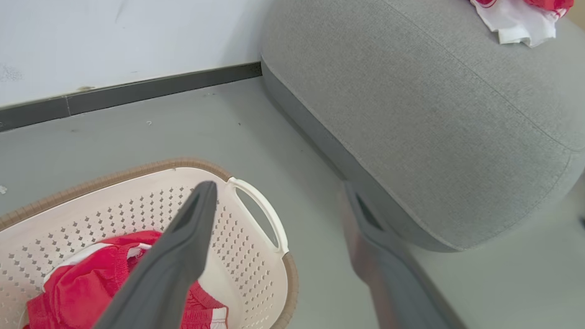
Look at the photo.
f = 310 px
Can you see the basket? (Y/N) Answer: Y
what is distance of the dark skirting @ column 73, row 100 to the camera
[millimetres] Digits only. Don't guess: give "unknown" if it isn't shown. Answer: 497
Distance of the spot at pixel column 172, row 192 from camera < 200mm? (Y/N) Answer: N
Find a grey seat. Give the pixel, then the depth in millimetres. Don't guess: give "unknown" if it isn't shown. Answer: column 433, row 106, 419mm
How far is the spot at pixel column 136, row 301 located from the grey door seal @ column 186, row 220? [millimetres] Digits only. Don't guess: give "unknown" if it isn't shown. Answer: unknown
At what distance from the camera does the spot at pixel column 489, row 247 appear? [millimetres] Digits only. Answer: 711
